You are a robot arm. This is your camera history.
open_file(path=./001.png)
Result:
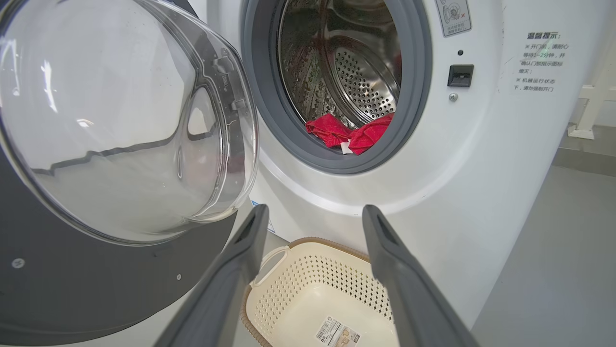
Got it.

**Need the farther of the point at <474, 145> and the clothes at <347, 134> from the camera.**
The clothes at <347, 134>

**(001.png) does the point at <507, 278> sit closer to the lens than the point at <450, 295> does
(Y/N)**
N

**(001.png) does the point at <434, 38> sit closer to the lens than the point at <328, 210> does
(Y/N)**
Y

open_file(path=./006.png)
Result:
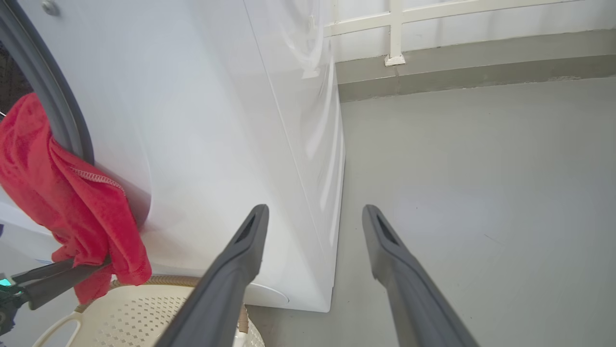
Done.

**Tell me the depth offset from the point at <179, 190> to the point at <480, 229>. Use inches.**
10.3 in

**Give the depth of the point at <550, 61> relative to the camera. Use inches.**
28.6 in

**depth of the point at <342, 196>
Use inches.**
23.0 in

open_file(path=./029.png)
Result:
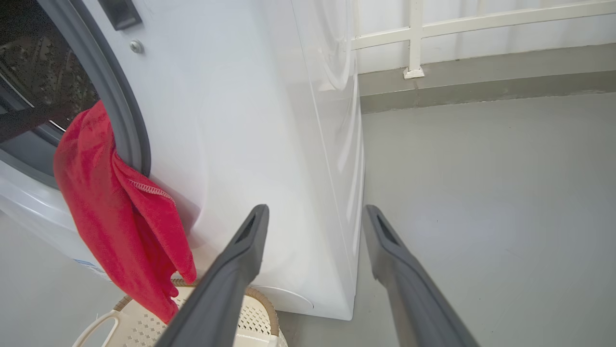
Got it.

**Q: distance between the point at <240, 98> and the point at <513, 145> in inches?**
31.6 in

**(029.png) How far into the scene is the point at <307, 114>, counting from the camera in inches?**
6.8 in

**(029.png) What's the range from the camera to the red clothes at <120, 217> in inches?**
9.6 in

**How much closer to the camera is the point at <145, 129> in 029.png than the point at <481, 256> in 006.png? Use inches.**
8.5 in

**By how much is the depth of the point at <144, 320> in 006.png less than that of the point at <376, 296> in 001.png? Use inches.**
3.6 in

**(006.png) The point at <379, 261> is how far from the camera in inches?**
3.2 in

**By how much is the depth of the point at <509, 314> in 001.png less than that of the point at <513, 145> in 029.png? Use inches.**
6.7 in

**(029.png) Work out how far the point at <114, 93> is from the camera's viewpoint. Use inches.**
7.1 in

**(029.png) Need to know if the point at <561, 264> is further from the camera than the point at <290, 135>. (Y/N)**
Y

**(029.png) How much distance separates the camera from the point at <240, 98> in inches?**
5.6 in

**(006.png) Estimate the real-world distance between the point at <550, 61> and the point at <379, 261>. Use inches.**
43.9 in

